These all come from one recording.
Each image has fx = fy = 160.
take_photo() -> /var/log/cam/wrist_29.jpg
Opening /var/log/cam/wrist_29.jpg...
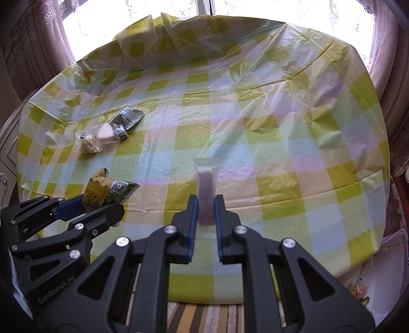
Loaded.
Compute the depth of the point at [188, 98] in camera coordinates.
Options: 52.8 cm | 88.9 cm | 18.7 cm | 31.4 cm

31.4 cm

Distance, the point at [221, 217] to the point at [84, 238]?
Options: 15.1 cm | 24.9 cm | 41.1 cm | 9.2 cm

9.2 cm

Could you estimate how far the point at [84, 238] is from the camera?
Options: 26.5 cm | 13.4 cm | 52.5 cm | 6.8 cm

6.8 cm

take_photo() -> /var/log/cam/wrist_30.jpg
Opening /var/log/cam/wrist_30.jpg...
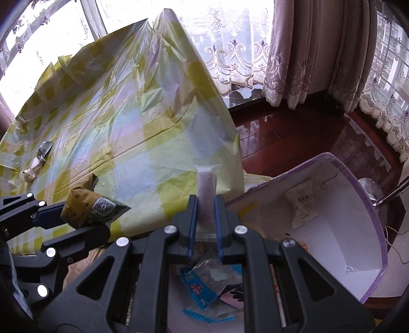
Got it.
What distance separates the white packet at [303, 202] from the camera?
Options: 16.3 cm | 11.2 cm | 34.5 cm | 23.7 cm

23.7 cm

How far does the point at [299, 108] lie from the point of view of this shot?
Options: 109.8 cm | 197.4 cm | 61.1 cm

109.8 cm

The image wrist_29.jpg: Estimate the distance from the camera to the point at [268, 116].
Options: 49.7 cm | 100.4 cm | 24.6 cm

24.6 cm

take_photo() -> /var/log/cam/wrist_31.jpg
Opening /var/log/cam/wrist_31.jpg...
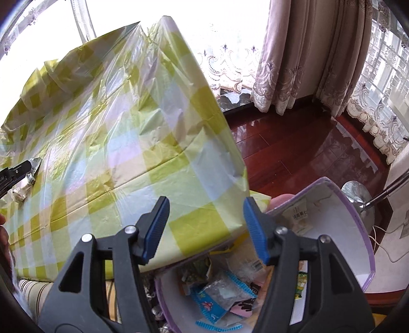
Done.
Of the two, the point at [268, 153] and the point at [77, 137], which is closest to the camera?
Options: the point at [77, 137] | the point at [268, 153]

the point at [77, 137]

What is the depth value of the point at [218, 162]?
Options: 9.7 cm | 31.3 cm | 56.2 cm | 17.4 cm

17.4 cm

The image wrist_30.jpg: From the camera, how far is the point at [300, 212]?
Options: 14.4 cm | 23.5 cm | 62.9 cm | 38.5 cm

23.5 cm

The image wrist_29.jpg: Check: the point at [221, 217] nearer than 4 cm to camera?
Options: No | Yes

No

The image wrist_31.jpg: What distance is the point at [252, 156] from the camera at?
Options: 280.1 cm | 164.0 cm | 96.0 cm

96.0 cm

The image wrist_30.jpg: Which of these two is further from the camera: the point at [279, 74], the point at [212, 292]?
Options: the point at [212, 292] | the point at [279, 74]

the point at [279, 74]

